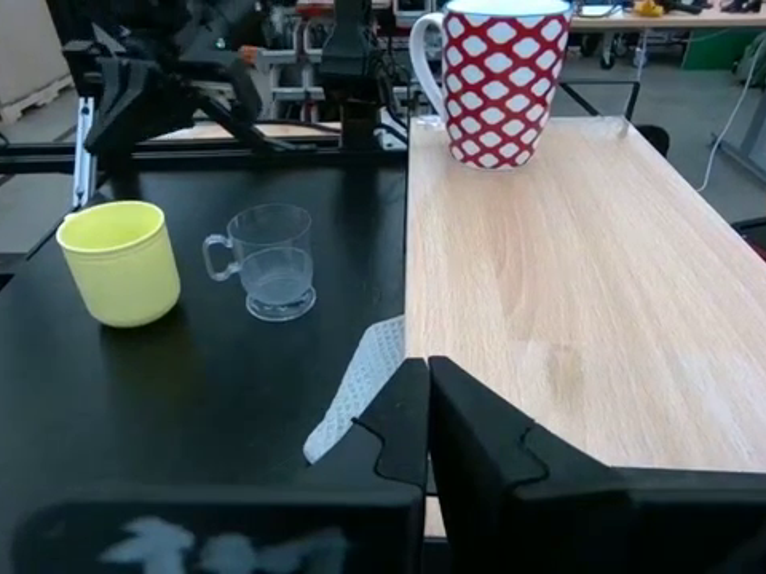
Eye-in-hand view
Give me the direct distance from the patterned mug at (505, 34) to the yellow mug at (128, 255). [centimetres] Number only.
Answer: 33.1
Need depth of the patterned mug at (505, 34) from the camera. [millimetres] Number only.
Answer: 309
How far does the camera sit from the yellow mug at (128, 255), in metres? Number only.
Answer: 0.423
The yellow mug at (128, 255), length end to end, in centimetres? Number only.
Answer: 11.5
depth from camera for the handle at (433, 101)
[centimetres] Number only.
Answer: 39.7
